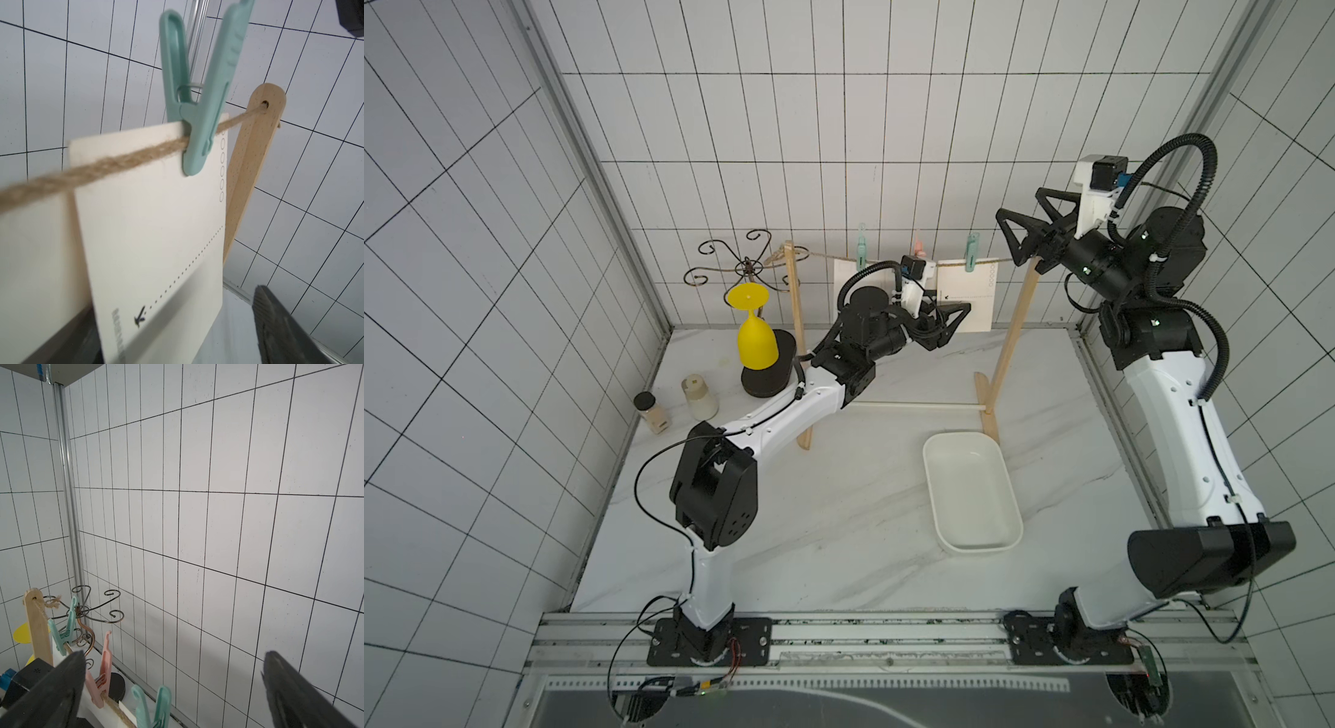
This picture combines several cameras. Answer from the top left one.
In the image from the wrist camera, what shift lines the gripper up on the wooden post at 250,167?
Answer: right by 6.3cm, up by 0.5cm
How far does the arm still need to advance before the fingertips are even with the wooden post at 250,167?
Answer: 11.3cm
